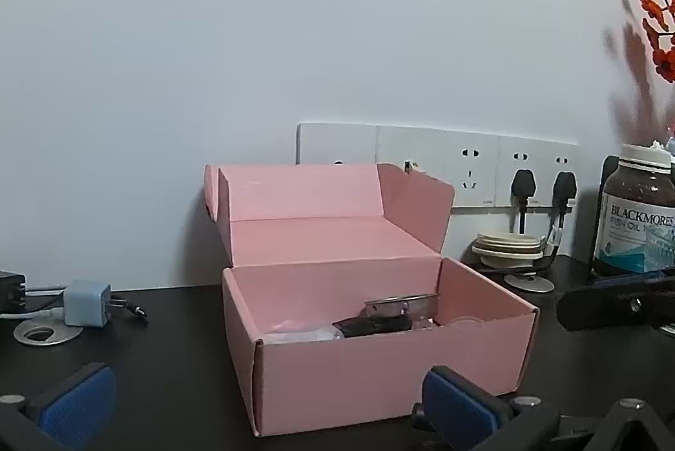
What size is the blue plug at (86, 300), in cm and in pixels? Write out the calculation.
Actual span ≈ 3.8 cm
Opposite edges: (86, 280), (86, 328)
Apparent span = 328 - 280 = 48 px
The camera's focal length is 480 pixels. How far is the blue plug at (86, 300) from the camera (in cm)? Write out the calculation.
Depth = focal length * actual span / apparent span = 480 * 3.8 / 48 = 38.0 cm
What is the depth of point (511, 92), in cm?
53.9
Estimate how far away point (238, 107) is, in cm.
46.6
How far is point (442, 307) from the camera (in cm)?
36.8
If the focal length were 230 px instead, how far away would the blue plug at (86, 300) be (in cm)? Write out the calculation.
Depth = focal length * actual span / apparent span = 230 * 3.8 / 48 = 18.2 cm
